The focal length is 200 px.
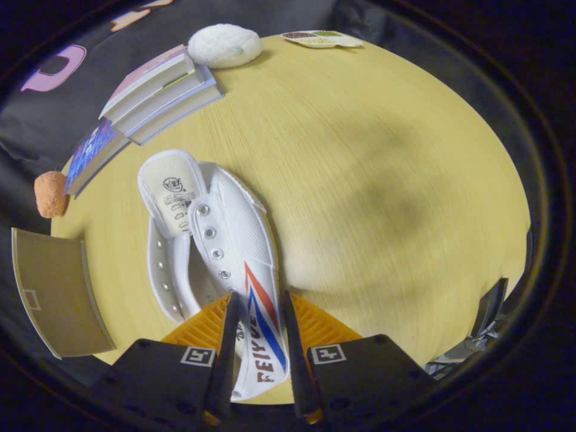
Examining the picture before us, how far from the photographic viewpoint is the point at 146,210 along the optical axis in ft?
0.71

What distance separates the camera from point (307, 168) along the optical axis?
198 millimetres

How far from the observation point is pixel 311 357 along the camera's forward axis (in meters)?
0.06

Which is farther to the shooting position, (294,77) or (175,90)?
(294,77)

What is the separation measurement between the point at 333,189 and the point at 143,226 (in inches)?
9.51

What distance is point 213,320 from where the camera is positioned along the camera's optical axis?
0.10 meters

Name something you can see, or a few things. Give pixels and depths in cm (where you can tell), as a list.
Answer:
- table (383, 180): 18.6 cm
- white shoe (228, 240)

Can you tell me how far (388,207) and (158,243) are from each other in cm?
21.8

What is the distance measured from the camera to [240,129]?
218 mm

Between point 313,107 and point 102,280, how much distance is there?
45.3 cm

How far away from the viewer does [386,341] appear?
0.215ft

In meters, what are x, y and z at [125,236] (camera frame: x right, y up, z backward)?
(-0.234, -0.031, -0.213)

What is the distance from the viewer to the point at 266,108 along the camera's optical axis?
8.67 inches

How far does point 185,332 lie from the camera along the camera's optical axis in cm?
7.8

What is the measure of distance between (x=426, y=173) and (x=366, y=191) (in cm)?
8.8

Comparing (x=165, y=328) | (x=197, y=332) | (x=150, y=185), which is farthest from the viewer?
(x=165, y=328)

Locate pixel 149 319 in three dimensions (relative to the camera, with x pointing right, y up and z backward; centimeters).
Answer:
(-18.5, -16.4, -18.3)

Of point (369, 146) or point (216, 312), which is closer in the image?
point (216, 312)
